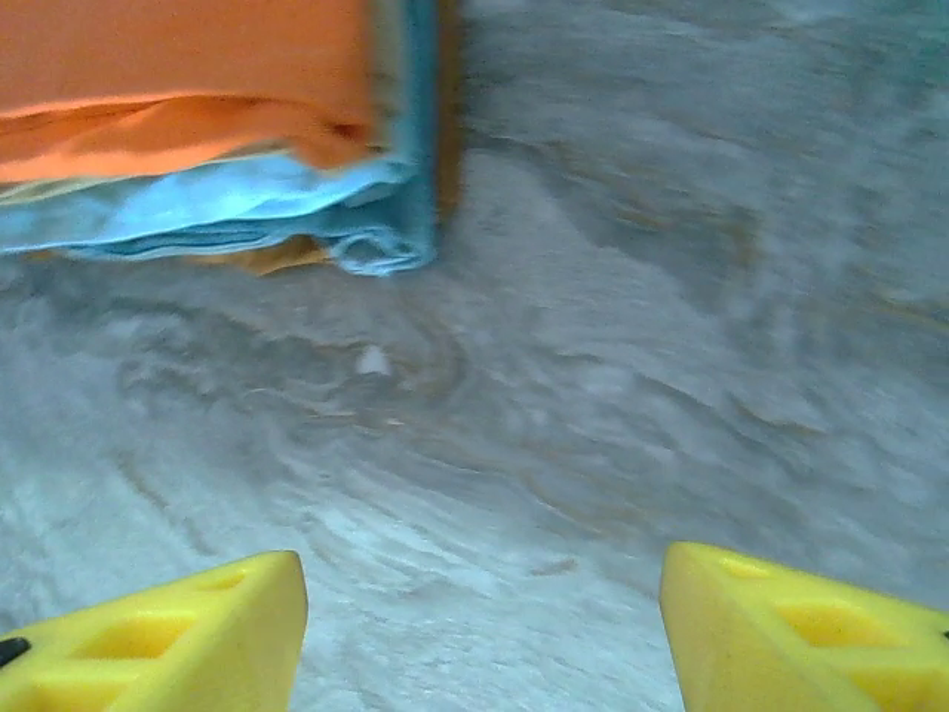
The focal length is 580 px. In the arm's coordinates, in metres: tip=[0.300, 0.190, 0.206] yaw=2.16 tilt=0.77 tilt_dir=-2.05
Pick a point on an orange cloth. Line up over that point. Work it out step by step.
Orange cloth: at (120, 88)
Spot straight below the gripper: (660, 514)
Error right in the picture ≈ -0.175 m
Error up in the picture ≈ 0.174 m
Picture right, in the arm's axes = (cos(yaw), sin(yaw)) = (cos(2.16), sin(2.16)) = (-0.556, 0.831)
Picture up, in the arm's axes = (-sin(yaw), cos(yaw)) = (-0.831, -0.556)
Move = error right × picture right + error up × picture up = -0.175 × (-0.556, 0.831) + 0.174 × (-0.831, -0.556) = (-0.047, -0.242) m
Goal = tip + move = (0.300, 0.190) + (-0.047, -0.242) = (0.253, -0.052) m
Length of the move = √((-0.047)² + (-0.242)²) = 0.247 m
Already lined up (within 0.02 m)? 0.247 ≥ 0.02, so no
